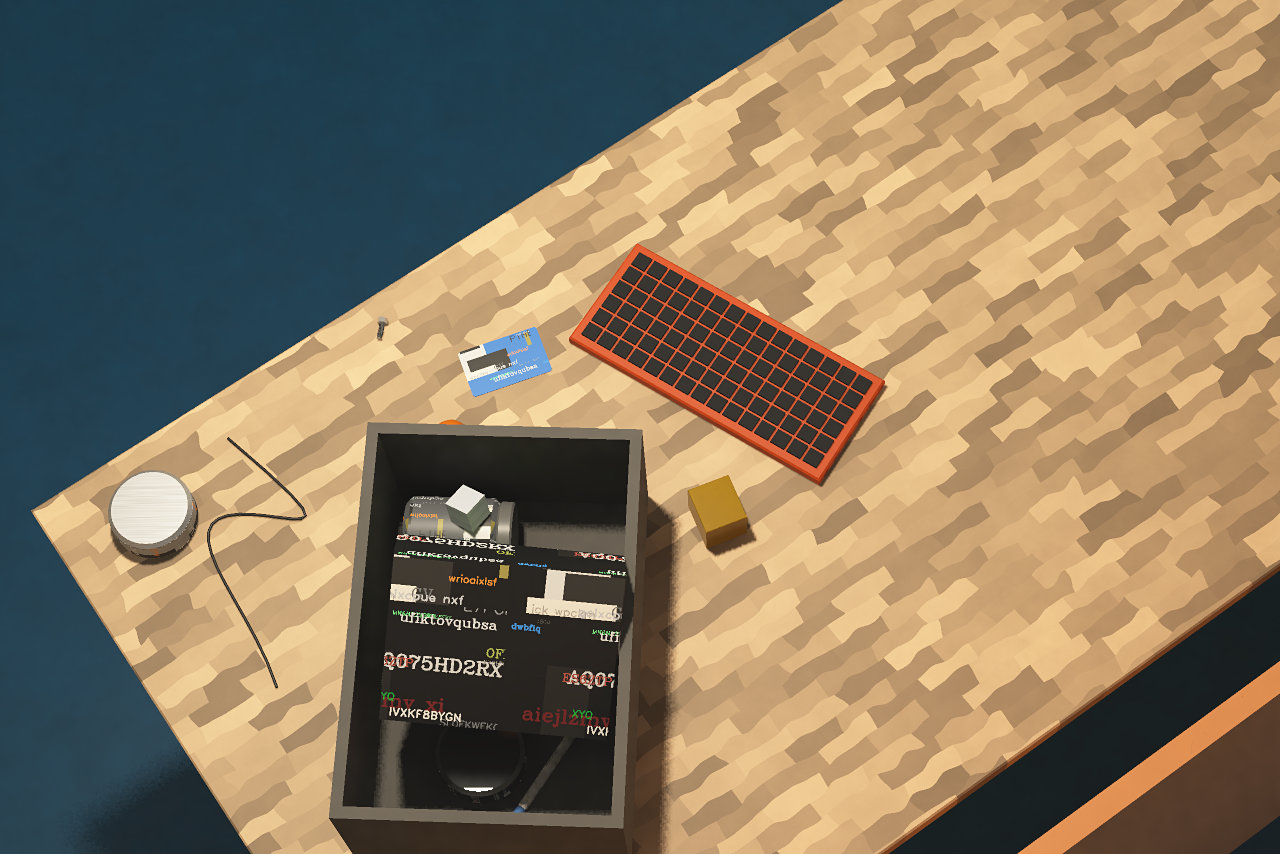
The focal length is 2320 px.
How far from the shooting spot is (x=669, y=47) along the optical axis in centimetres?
352.4

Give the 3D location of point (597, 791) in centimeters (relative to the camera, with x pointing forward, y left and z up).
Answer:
(221.9, 4.1, -34.8)

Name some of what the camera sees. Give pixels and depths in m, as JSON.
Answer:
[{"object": "block", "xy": [717, 511], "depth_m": 2.282}, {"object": "pen", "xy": [544, 774], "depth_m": 2.218}]

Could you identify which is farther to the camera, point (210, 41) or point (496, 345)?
point (210, 41)

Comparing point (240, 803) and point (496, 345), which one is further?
point (496, 345)

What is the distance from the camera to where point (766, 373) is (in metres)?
2.369

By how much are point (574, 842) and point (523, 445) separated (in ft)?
1.237

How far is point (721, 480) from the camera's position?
7.528 ft

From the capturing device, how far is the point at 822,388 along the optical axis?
2361mm

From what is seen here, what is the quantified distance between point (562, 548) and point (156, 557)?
40.7cm

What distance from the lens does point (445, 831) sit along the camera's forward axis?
2.075m

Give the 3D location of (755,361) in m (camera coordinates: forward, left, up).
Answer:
(2.378, -0.118, 0.067)

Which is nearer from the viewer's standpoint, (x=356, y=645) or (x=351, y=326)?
(x=356, y=645)

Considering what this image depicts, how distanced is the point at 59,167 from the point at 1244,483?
1927 millimetres

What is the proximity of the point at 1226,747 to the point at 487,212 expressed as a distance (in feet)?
5.811

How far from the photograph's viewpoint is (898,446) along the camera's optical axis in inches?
92.55

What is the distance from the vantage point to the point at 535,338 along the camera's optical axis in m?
2.412

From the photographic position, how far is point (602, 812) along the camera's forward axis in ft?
7.253
